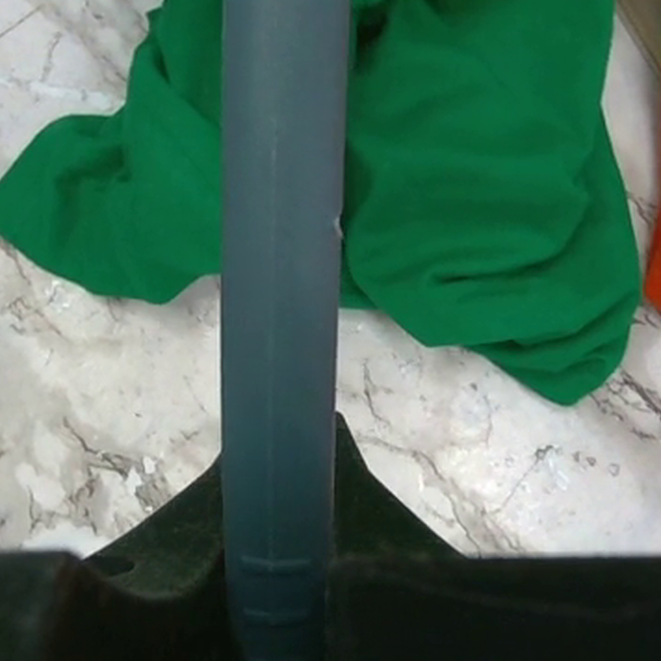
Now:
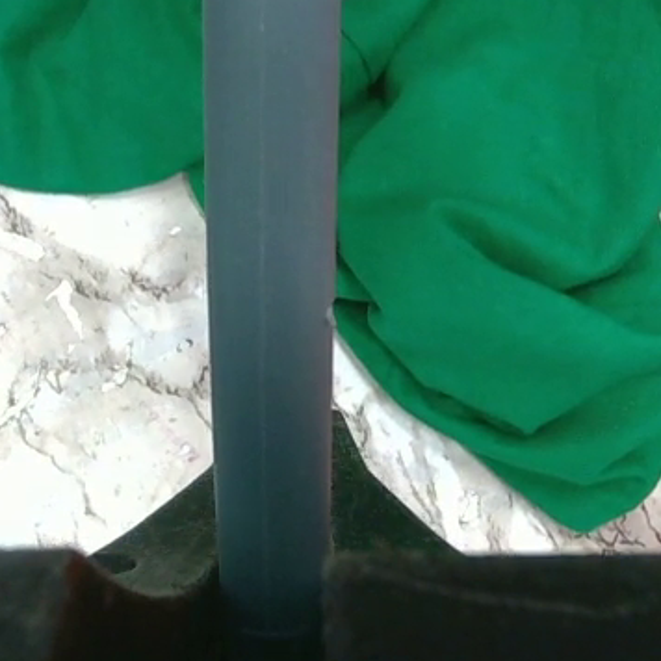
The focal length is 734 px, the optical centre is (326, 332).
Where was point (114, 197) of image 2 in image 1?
hidden
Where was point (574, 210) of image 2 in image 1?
[531, 15]
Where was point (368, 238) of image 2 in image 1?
[382, 58]
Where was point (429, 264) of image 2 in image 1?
[426, 66]
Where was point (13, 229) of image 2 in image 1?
hidden
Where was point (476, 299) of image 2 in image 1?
[461, 85]
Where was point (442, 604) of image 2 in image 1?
on the gripper
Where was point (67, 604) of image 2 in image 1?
on the gripper
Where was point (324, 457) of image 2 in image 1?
on the gripper
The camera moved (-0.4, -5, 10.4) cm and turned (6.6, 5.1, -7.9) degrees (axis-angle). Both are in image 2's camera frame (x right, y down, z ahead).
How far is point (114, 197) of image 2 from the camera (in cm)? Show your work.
In image 1: hidden, so can't triangulate
Depth by eye ≈ 25.7 cm
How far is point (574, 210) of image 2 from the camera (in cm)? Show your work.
In image 1: (531, 15)
Lens distortion: small
Without the rotation = (531, 15) rotated by (-6.6, -5.1, 7.9) degrees = (489, 141)
Shift in x = 489 − 574 = -85 px
Pixels from centre = 489 − 326 = 163 px
Depth = (focal length × move right − pixels from centre × move ahead) ÷ shift = (734 × (-0.4) − 163 × 10.4) ÷ (-85) = (-293.6 − 1695.2) ÷ (-85) = -1988.8 ÷ (-85) = 23.4 cm
